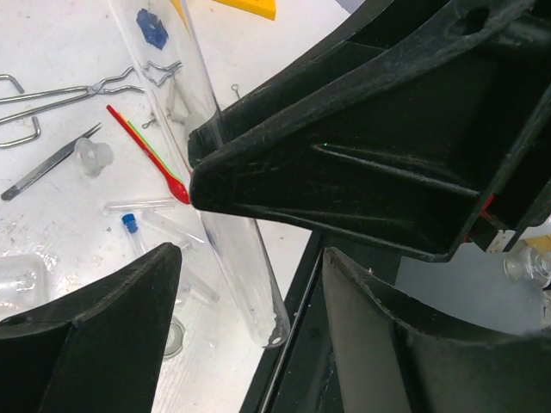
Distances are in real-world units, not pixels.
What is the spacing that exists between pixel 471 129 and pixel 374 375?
2.83 inches

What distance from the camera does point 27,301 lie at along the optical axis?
1.085ft

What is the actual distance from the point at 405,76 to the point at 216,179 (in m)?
0.053

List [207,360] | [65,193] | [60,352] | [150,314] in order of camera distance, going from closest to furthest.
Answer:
[60,352] < [150,314] < [65,193] < [207,360]

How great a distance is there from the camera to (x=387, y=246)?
0.375ft

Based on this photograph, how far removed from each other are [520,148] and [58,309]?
11.8 centimetres

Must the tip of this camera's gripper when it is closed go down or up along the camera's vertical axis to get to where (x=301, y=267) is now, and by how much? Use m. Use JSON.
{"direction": "down", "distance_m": 0.062}

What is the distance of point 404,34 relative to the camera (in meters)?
0.118

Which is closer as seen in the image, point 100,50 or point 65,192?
point 65,192

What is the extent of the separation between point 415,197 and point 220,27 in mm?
506

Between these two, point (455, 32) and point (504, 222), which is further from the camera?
point (504, 222)

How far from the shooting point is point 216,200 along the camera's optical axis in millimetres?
103

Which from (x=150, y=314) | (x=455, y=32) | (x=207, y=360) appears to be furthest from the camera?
(x=207, y=360)

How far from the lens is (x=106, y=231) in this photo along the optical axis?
1.260 ft

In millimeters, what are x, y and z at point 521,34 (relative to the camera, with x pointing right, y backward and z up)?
(57, -87, 40)

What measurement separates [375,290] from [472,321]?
64.7cm

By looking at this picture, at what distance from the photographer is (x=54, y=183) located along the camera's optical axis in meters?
0.371

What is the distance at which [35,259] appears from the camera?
345mm

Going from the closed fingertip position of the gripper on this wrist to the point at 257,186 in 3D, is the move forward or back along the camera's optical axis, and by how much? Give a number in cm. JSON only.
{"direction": "back", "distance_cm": 4.5}

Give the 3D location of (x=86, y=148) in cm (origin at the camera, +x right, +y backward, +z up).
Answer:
(-19.9, -38.3, 6.1)

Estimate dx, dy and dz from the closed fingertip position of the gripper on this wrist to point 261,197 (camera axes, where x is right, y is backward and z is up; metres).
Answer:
(0.006, 0.043, 0.021)

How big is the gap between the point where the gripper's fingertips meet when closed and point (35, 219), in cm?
30.4

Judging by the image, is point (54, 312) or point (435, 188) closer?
point (54, 312)

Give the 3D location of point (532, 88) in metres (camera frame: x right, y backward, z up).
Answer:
(0.063, -0.093, 0.029)

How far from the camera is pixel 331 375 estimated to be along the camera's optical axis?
0.471 metres

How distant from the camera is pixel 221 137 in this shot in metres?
0.115

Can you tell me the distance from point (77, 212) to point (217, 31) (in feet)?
1.062
